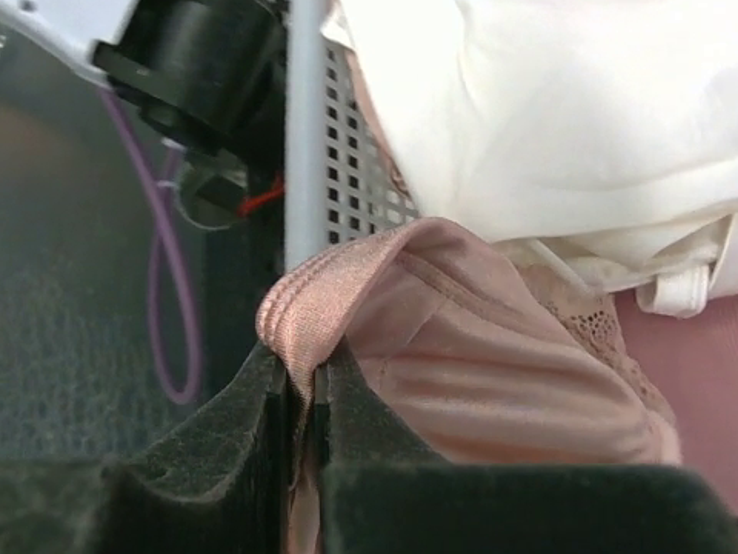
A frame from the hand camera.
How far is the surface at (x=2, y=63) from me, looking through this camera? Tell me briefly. About 651 mm from the camera.
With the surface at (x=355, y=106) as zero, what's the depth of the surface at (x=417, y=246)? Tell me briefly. Around -177 mm, I think.
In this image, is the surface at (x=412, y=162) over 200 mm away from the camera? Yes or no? yes
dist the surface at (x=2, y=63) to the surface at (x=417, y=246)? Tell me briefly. The distance is about 664 mm.
